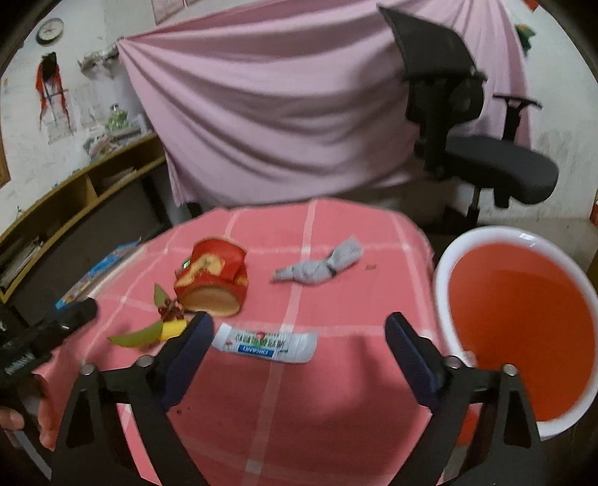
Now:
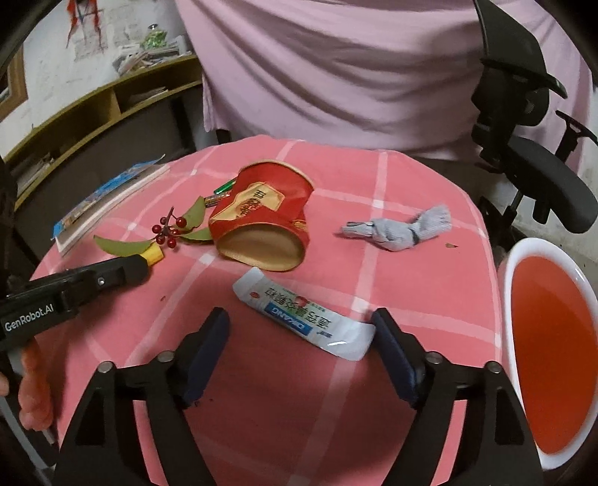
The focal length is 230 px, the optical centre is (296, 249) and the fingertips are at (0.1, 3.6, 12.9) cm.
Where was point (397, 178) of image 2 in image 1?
[323, 222]
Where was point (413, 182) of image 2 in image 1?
[338, 221]
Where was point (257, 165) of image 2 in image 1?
[203, 242]
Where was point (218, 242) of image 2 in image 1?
[181, 301]
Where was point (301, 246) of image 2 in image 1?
[238, 296]
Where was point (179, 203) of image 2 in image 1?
[160, 278]
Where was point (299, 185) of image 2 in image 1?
[235, 251]
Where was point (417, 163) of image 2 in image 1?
[345, 203]
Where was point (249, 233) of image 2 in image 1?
[201, 292]
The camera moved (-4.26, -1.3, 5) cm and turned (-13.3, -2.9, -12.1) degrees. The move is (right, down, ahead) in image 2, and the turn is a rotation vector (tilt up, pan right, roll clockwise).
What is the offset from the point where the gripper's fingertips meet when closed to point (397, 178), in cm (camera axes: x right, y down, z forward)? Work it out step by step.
Match in image 1: (323, 222)
Lens distortion: too large to triangulate
Depth ≈ 20.4 cm
Right of the camera ≈ 10.0 cm
Down from the camera ≈ -7.0 cm
From the fingertips = (right, down, depth) − fingertips = (10.0, -7.0, 20.4) − (0.1, 3.6, 12.9) = (9.9, -10.6, 7.5) cm
Would the fingertips close on that exact spot? no
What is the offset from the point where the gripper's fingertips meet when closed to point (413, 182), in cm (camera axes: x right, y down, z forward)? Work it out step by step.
Match in image 1: (338, 221)
Lens distortion: too large to triangulate
Depth ≈ 20.1 cm
Right of the camera ≈ 11.6 cm
Down from the camera ≈ -6.7 cm
From the fingertips = (right, down, depth) − fingertips = (11.6, -6.7, 20.1) − (0.1, 3.6, 12.9) = (11.5, -10.3, 7.2) cm
Would the fingertips close on that exact spot? no
